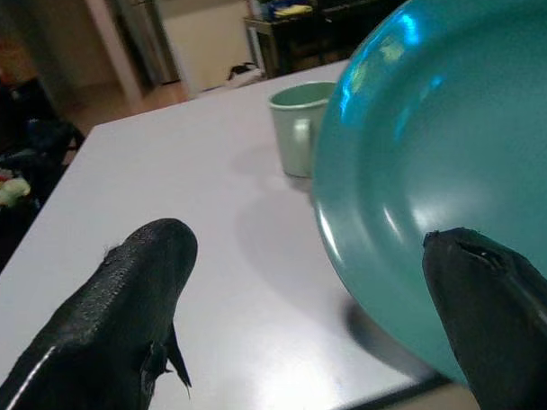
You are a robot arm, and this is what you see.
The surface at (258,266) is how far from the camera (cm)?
27.8 centimeters
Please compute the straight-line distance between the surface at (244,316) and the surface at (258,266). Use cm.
4.6 centimeters
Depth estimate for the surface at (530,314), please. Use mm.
62 millimeters
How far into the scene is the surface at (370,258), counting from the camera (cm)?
20.5 centimeters
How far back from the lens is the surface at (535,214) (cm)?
17.5 centimeters
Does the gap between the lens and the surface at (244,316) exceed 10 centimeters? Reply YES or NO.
YES
